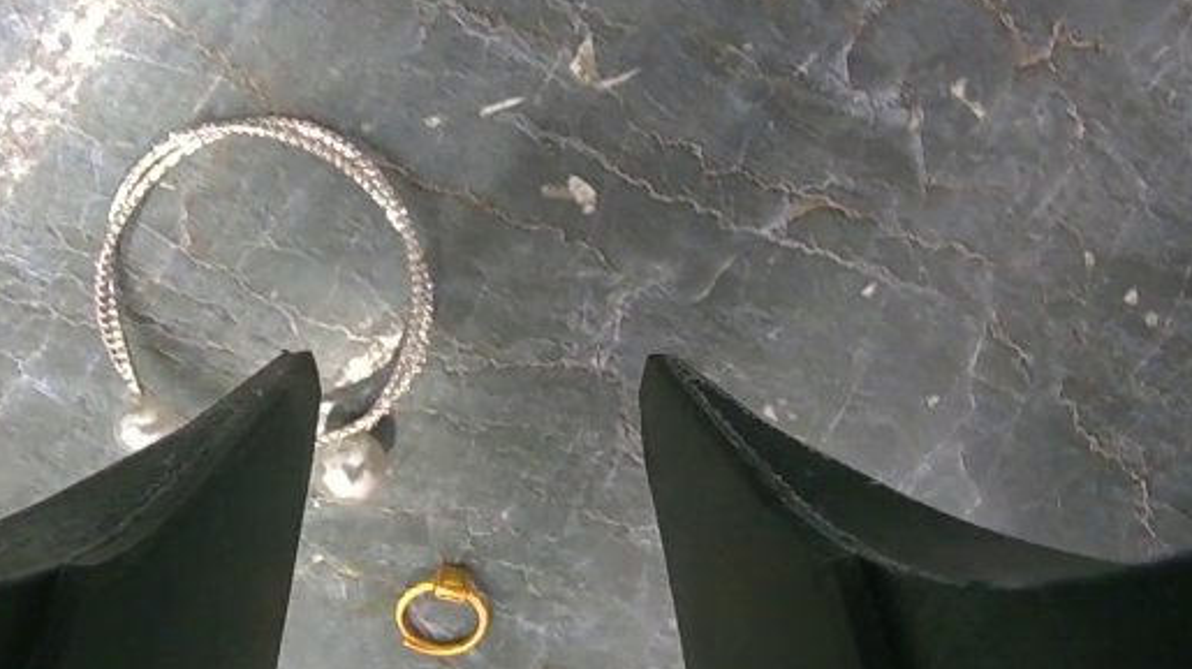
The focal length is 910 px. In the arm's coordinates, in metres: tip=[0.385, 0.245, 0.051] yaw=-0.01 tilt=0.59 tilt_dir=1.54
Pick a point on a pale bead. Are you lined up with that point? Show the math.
Pale bead: pixel (350, 466)
Spot straight below the gripper: (475, 300)
Offset right in the image ~ -0.026 m
Offset up in the image ~ -0.031 m
Image right, in the arm's axes = (cos(yaw), sin(yaw)) = (cos(-0.01), sin(-0.01)) = (1.000, -0.010)
Image up, in the arm's axes = (-sin(yaw), cos(yaw)) = (0.010, 1.000)
Move = offset right * image right + offset up * image up = -0.026 * (1.000, -0.010) + (-0.031) * (0.010, 1.000) = (-0.026, -0.031) m
New position = tip + move = (0.385, 0.245) + (-0.026, -0.031) = (0.359, 0.214) m
Length of the move = sqrt((-0.026)**2 + (-0.031)**2) = 0.040 m
Lined up (within 0.02 m)? 0.040 >= 0.02, so no
